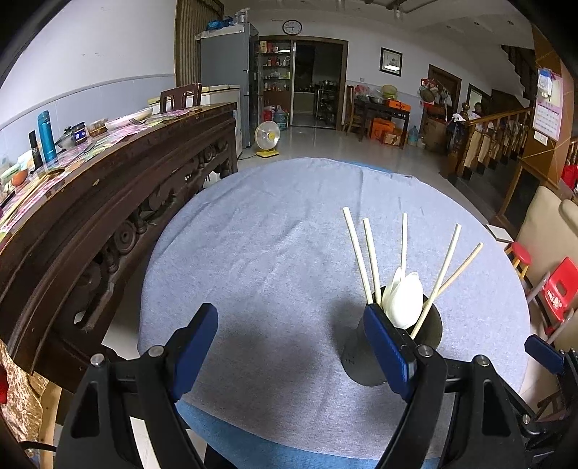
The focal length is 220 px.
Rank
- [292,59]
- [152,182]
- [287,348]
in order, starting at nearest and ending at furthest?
[287,348] → [152,182] → [292,59]

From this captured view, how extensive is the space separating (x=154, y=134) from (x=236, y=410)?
0.457 m

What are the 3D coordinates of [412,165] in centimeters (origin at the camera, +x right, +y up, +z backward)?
(185.3, 123.5, -276.4)

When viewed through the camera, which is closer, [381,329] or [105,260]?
[381,329]

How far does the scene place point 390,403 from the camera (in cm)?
19.1

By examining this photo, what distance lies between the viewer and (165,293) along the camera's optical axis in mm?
300

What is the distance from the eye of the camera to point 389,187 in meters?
0.608

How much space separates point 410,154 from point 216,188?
3867 mm

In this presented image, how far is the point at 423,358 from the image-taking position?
0.211ft

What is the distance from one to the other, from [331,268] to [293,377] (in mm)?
185

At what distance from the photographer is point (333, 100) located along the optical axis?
4.068 m

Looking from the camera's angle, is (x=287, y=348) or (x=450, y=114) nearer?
(x=287, y=348)

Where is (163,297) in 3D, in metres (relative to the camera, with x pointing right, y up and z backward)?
(-0.190, -0.076, -0.295)

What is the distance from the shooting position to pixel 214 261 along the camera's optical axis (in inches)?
14.07

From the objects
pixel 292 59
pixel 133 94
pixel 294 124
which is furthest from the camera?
pixel 294 124

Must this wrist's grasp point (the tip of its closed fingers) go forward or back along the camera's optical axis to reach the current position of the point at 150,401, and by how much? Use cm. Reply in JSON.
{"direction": "back", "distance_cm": 8.7}

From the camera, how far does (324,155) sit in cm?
266.6

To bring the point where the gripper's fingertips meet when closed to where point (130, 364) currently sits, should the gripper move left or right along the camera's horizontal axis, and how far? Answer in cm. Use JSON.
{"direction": "left", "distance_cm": 5.9}

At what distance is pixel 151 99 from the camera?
3.844 ft

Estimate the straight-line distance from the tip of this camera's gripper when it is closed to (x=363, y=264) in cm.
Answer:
7.8

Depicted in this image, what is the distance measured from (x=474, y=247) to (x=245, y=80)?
2820 mm

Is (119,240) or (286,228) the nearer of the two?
(119,240)

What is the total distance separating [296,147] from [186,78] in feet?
5.750

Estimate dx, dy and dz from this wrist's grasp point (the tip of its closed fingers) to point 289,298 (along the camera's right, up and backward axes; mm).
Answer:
(2, -37, -176)

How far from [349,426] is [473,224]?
0.641m

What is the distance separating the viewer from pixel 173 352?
6.8 cm

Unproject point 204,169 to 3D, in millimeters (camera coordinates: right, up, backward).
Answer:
(-255, 239, -611)
